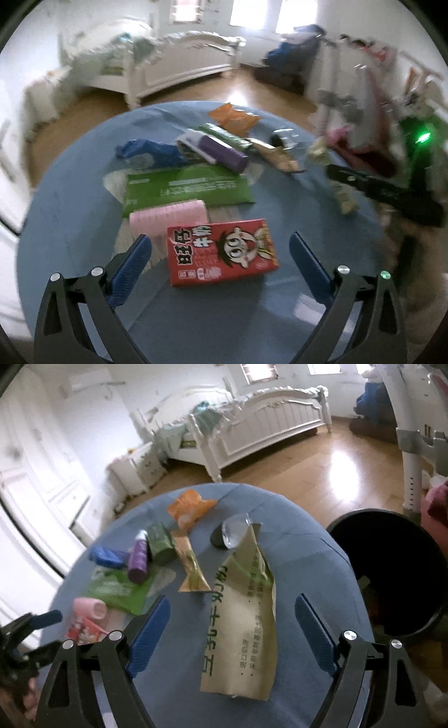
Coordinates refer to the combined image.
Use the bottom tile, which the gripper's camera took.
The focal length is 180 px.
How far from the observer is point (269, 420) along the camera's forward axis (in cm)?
150.3

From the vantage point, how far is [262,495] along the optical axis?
0.806 feet

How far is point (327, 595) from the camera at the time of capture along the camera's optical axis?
0.12 m

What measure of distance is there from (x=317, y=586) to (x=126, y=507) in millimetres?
2694

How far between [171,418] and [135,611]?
11.594 feet

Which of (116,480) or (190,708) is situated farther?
(116,480)

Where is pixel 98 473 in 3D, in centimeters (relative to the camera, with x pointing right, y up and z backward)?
(-179.8, 104.5, -202.9)

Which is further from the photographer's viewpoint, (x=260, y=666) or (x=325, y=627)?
(x=260, y=666)

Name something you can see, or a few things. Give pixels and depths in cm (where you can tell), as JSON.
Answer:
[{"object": "round blue table", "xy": [304, 566], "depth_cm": 14.9}, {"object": "torn tan paper bag", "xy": [244, 621], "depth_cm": 10.9}, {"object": "black bin", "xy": [393, 573]}]

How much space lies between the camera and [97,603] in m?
0.19

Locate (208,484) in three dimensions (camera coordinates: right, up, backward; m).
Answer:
(-0.028, 0.113, -0.328)

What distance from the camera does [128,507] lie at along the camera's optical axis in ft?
7.66

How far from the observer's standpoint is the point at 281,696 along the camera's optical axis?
0.09 meters

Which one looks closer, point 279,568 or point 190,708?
point 190,708

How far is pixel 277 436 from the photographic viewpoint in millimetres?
1643

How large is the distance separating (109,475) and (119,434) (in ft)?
2.53

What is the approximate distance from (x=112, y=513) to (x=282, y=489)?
2135 mm

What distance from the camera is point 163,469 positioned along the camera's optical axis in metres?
2.64
